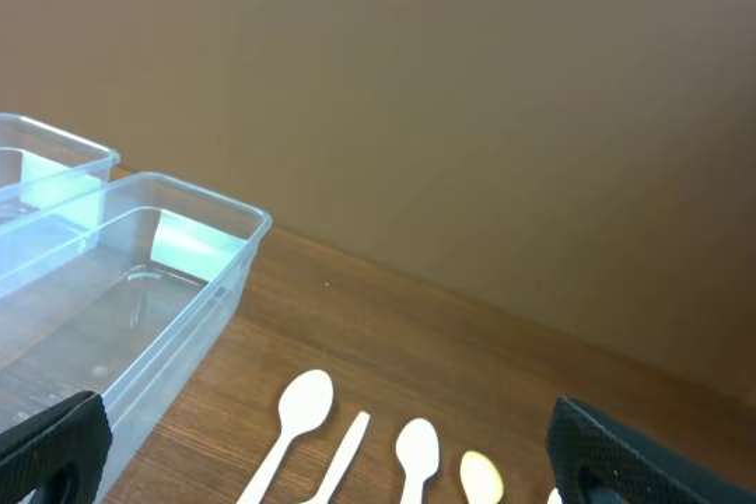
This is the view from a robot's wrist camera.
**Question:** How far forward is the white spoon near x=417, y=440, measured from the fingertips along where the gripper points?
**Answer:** Approx. 7.2 in.

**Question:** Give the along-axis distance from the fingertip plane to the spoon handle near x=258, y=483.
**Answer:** Around 4.9 in to go.

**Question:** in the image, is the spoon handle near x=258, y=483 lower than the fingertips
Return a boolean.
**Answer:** True.

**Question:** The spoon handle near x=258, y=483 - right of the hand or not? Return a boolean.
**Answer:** false

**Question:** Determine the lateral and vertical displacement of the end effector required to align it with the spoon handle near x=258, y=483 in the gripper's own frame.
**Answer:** Move the gripper 1.7 in to the left and 7.1 in down.

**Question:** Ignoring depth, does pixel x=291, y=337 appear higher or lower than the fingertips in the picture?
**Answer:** Pixel x=291, y=337 is higher in the picture.

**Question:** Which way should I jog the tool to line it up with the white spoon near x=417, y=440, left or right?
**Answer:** Right, judging by the image.

